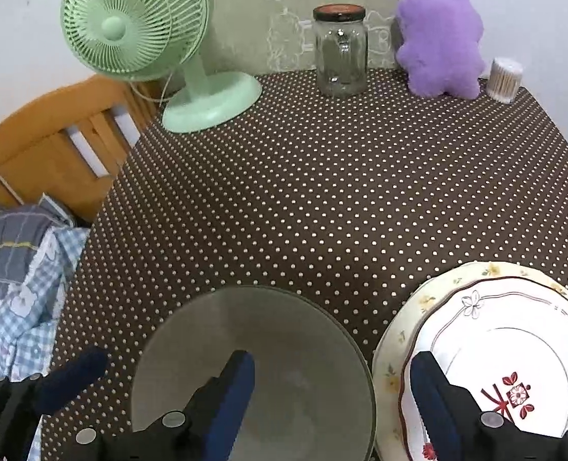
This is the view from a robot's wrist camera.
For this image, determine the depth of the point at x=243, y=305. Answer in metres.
0.165 metres

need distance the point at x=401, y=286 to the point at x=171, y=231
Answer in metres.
0.249 metres

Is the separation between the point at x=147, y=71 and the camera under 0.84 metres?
yes

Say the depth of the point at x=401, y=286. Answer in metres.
0.257 metres

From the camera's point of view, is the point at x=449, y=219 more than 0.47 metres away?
no

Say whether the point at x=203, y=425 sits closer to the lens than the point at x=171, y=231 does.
yes

